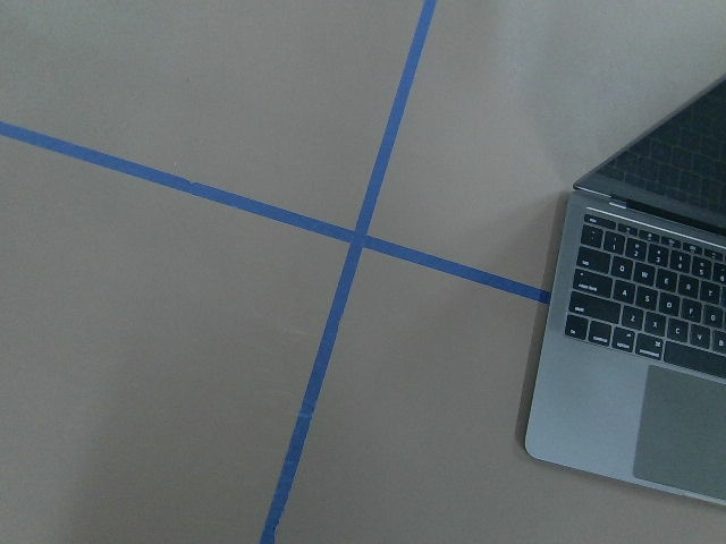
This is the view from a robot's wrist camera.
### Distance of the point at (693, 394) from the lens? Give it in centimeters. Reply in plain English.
From where the picture was taken, the point at (693, 394) is about 40.6 cm away.

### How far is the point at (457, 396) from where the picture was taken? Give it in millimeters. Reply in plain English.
The distance between the lens and the point at (457, 396) is 395 mm.

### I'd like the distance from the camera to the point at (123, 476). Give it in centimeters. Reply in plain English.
The camera sees the point at (123, 476) at a depth of 36.1 cm.

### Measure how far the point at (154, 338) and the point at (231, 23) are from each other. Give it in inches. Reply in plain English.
The estimated distance from the point at (231, 23) to the point at (154, 338) is 10.2 in.

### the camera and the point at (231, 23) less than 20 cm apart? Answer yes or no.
no

